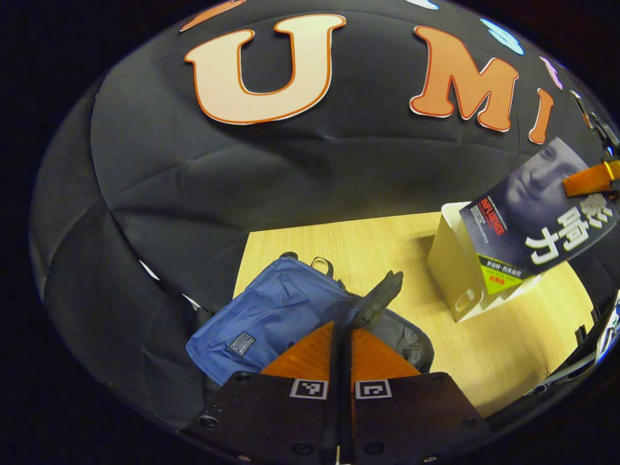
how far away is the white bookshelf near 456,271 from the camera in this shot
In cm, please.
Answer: 35.7 cm
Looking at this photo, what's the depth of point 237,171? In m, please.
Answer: 0.471 m
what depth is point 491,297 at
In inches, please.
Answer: 12.1 in
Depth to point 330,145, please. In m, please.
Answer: 0.435 m
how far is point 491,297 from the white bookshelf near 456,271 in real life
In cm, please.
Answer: 12.3 cm
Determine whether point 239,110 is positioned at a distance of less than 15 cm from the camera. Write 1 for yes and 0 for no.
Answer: 0
